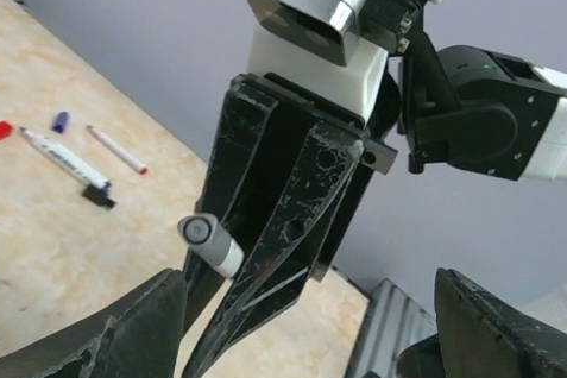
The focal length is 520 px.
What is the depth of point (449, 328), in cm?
13.2
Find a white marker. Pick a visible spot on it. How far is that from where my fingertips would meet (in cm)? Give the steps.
Where the fingertips would meet: at (309, 282), depth ~ 14.9 cm
White marker: at (54, 150), depth ~ 54.5 cm
Forward = object depth - fingertip depth = 54.5 - 14.9 = 39.6 cm
Right of the fingertips ~ -27.2 cm
Down from the fingertips ~ -8.8 cm
Straight-line distance = sqrt(forward**2 + right**2 + down**2) = sqrt(39.6**2 + (-27.2)**2 + (-8.8)**2) = 48.8 cm
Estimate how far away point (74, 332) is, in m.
0.097
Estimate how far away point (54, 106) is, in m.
0.605
